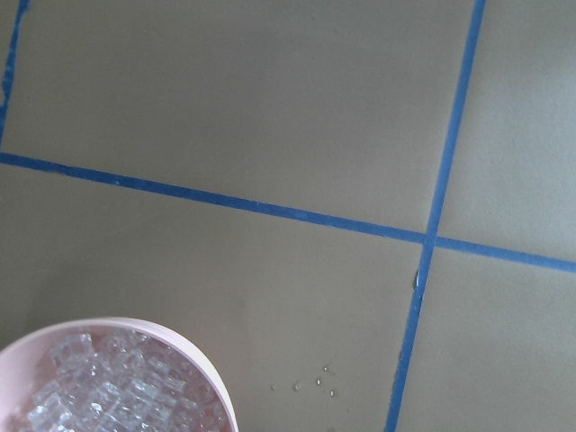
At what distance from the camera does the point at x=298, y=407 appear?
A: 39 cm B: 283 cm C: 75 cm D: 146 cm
A
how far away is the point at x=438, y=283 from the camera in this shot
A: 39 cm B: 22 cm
A
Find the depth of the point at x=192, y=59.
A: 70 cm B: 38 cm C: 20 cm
B
